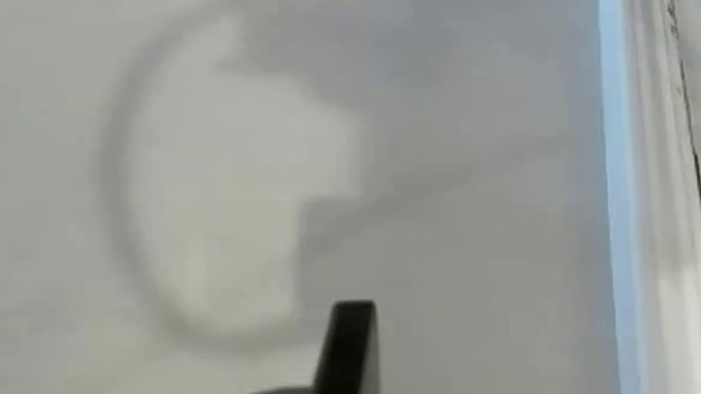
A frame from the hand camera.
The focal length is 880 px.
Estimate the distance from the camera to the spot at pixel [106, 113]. Its depth is about 304 mm.
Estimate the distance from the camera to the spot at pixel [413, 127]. Its depth is about 370 mm.
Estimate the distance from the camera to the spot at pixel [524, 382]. Its depth is about 318 mm.
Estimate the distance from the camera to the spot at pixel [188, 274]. Its depth is about 283 mm.
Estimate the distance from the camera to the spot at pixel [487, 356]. Its depth is about 317 mm.
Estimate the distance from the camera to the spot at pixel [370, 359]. Its depth is about 143 mm.
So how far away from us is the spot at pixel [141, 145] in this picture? Depth: 303 mm.
